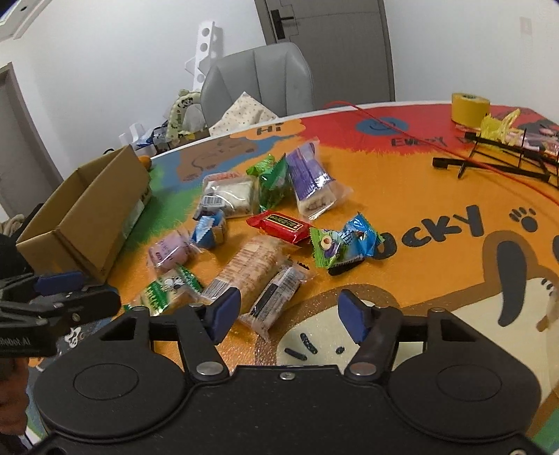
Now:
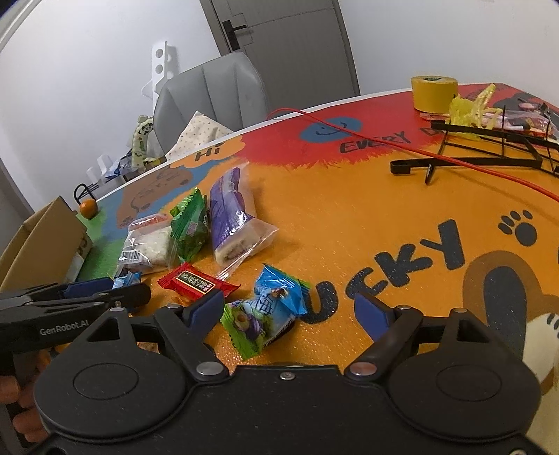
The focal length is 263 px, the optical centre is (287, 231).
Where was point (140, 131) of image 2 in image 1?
[180, 104]
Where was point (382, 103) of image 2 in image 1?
[424, 111]
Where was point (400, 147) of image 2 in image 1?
[440, 148]
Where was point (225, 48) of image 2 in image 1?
[271, 36]
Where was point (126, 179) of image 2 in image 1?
[157, 148]
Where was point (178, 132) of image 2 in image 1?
[223, 109]
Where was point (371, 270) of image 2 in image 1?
[419, 229]
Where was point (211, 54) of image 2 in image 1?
[257, 40]
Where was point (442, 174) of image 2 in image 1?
[470, 173]
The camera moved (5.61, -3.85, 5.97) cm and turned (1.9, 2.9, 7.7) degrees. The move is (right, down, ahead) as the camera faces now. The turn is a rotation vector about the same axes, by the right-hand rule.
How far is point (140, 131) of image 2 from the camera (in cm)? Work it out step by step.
In image 1: (180, 104)
Lens distortion: too large to triangulate
Estimated depth ≈ 135.5 cm
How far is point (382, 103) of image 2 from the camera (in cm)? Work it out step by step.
In image 1: (424, 111)
Lens distortion: too large to triangulate
Estimated depth ≈ 40.5 cm
